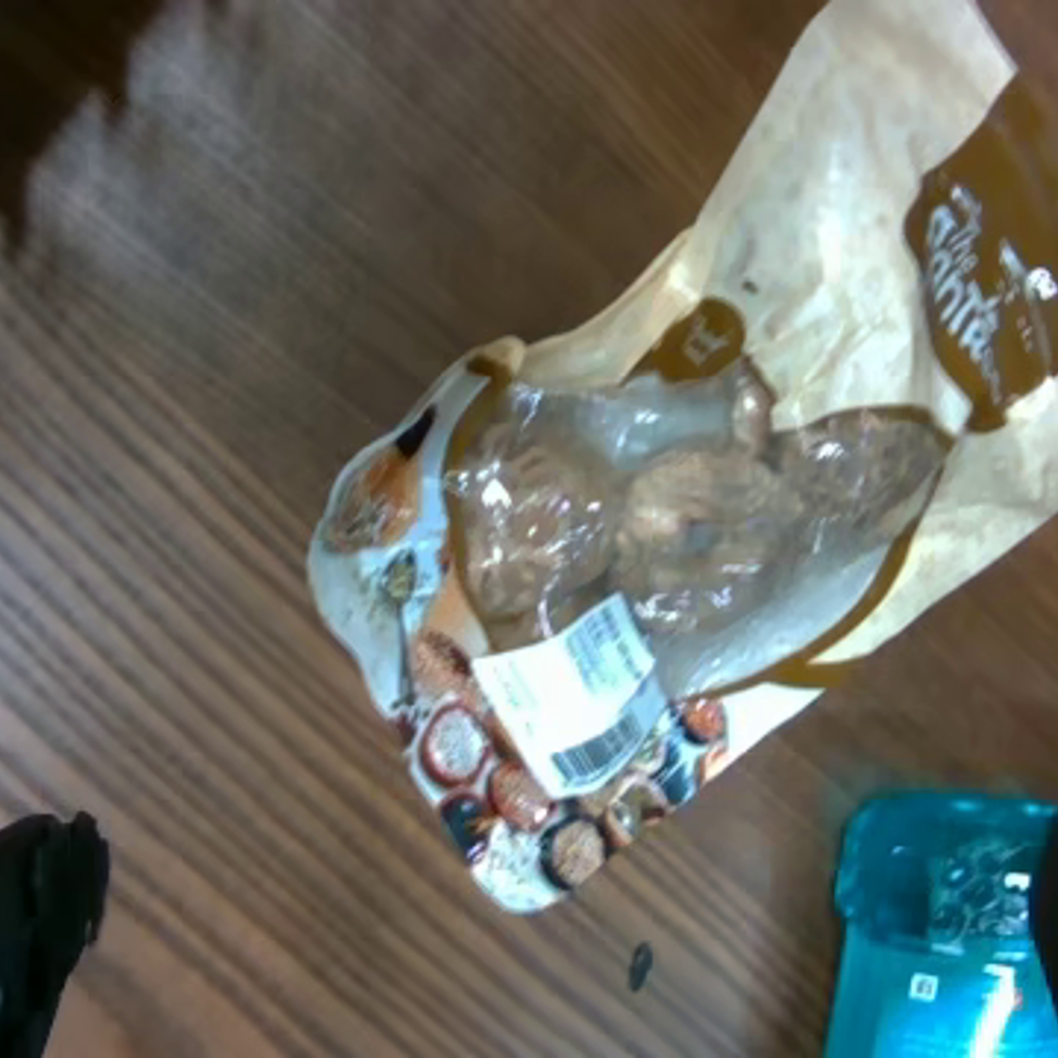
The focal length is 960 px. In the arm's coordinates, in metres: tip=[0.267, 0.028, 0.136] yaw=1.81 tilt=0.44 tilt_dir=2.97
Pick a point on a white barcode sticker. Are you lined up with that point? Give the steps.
White barcode sticker: pixel (574, 692)
Going straight down, the gripper lands at: (458, 648)
Error right in the picture ≈ 0.026 m
Error up in the picture ≈ -0.011 m
Picture right, in the arm's axes = (cos(yaw), sin(yaw)) = (cos(1.81), sin(1.81)) = (-0.237, 0.972)
Picture up, in the arm's axes = (-sin(yaw), cos(yaw)) = (-0.972, -0.237)
Move = error right × picture right + error up × picture up = 0.026 × (-0.237, 0.972) + (-0.011) × (-0.972, -0.237) = (0.005, 0.028) m
Goal = tip + move = (0.267, 0.028) + (0.005, 0.028) = (0.272, 0.056) m
Distance to move = √(0.005² + 0.028²) = 0.028 m
Lined up (within 0.02 m)? 0.028 ≥ 0.02, so no
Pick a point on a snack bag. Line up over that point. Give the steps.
Snack bag: pixel (680, 495)
Going straight down, the gripper lands at: (458, 648)
Error right in the picture ≈ 0.049 m
Error up in the picture ≈ 0.034 m
Picture right, in the arm's axes = (cos(yaw), sin(yaw)) = (cos(1.81), sin(1.81)) = (-0.237, 0.972)
Picture up, in the arm's axes = (-sin(yaw), cos(yaw)) = (-0.972, -0.237)
Move = error right × picture right + error up × picture up = 0.049 × (-0.237, 0.972) + 0.034 × (-0.972, -0.237) = (-0.045, 0.040) m
Goal = tip + move = (0.267, 0.028) + (-0.045, 0.040) = (0.222, 0.068) m
Distance to move = √((-0.045)² + 0.040²) = 0.060 m
Lined up to begin with (within 0.02 m)? 0.060 ≥ 0.02, so no
